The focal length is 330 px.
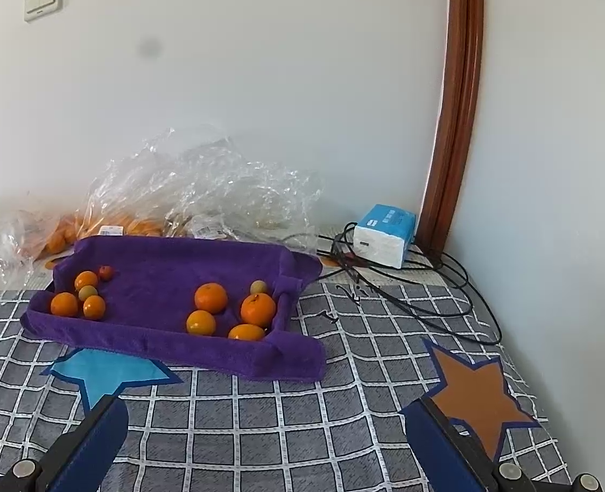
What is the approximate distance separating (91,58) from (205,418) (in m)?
0.64

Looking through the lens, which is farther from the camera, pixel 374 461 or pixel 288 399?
pixel 288 399

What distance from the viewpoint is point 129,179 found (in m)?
0.54

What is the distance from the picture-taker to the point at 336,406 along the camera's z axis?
11.66 inches

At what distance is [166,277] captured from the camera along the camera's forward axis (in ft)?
1.49

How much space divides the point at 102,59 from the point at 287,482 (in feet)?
2.30

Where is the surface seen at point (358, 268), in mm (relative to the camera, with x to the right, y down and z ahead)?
(92, 35, 544)

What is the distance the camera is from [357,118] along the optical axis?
0.61m

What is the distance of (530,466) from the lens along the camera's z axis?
238mm

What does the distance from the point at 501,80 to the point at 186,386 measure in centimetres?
68.1

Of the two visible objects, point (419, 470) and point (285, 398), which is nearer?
point (419, 470)

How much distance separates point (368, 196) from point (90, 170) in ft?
1.87

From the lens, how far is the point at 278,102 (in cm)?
57.2

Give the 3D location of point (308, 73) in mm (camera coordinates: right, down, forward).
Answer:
(19, -321, 556)

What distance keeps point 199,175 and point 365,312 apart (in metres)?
0.37

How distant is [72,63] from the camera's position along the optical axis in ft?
1.48

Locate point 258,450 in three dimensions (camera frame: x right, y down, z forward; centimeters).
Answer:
(-3.6, 17.8, 25.1)

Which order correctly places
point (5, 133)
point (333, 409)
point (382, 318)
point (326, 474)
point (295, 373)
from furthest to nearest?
1. point (5, 133)
2. point (382, 318)
3. point (295, 373)
4. point (333, 409)
5. point (326, 474)

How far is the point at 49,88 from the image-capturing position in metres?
0.46

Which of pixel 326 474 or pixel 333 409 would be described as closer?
pixel 326 474

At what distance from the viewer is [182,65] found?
510 mm

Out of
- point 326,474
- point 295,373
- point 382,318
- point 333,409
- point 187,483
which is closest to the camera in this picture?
point 187,483

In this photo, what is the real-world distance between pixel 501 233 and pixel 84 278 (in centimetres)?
66.6
